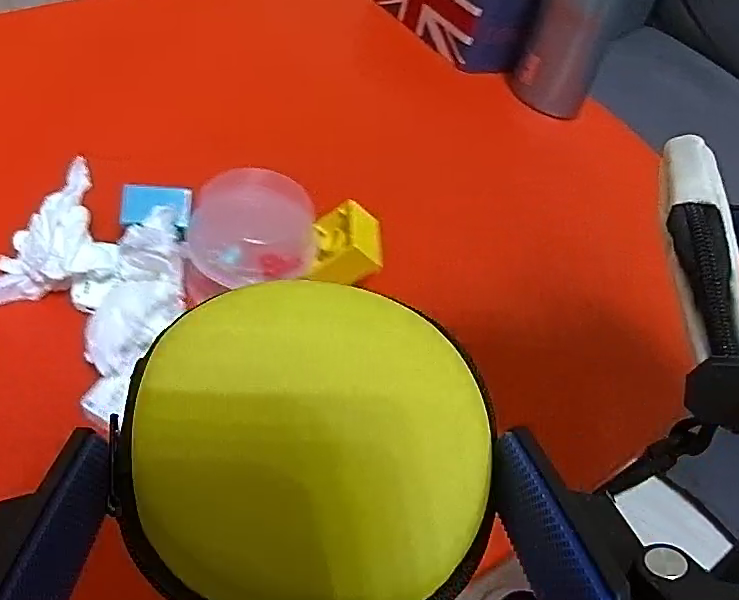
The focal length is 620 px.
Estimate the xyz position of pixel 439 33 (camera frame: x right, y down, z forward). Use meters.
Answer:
(0.065, -0.232, 0.503)

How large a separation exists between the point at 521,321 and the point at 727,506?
28.39 inches

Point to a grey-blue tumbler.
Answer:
(580, 27)

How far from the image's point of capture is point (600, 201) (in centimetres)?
41.5

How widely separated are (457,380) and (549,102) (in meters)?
0.416

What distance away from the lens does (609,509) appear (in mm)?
90

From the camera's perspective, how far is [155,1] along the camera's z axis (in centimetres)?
47.7

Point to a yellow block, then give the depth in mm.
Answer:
(347, 235), 287 mm

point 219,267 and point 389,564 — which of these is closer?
point 389,564

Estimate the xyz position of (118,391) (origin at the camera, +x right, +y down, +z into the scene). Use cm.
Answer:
(-9.8, 3.7, 22.6)

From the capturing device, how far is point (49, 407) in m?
0.222

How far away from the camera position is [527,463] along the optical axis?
0.104 metres

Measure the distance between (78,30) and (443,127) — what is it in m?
0.301

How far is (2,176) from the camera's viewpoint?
0.981 ft

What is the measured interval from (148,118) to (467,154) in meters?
0.214

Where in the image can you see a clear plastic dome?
(252, 235)

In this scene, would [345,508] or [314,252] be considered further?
[314,252]

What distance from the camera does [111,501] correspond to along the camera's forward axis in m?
0.103

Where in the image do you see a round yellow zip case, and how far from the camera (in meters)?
(312, 457), 0.105 meters

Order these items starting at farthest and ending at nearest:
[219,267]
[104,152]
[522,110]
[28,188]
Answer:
[522,110]
[104,152]
[28,188]
[219,267]

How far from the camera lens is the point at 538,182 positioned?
40.9 centimetres

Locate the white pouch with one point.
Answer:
(707,257)
